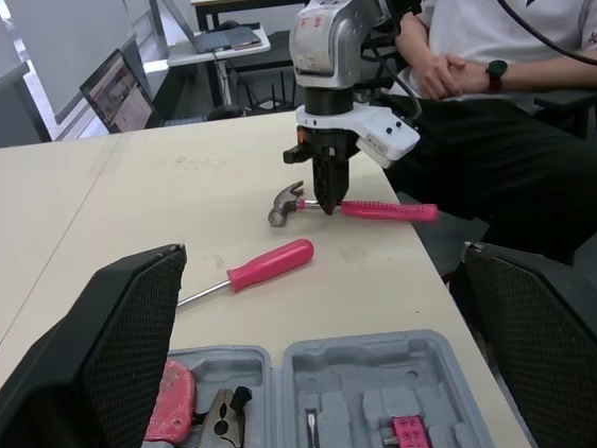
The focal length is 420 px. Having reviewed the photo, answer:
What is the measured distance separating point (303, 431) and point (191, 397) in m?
0.08

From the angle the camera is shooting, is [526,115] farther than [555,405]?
Yes

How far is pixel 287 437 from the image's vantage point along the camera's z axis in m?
0.26

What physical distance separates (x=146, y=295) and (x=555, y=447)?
76 mm

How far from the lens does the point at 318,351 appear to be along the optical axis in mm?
308

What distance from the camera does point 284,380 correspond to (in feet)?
0.95

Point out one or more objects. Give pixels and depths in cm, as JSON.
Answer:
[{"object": "seated person", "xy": [507, 84], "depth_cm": 90.0}]

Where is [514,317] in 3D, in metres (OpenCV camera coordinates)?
(0.042, 0.018, 0.081)

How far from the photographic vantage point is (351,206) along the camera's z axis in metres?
0.47

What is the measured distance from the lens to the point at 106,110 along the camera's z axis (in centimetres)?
100.6

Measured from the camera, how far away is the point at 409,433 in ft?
0.82

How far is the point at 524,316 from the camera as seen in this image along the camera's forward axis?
0.254 ft

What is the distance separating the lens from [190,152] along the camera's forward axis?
25.51 inches

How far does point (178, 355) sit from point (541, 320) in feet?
0.96

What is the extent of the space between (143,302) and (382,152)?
0.33 meters

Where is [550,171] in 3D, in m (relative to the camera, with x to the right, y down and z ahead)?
(0.485, -0.101, 0.800)

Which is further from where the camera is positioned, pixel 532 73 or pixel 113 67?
pixel 113 67

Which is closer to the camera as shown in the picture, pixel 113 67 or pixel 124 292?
pixel 124 292
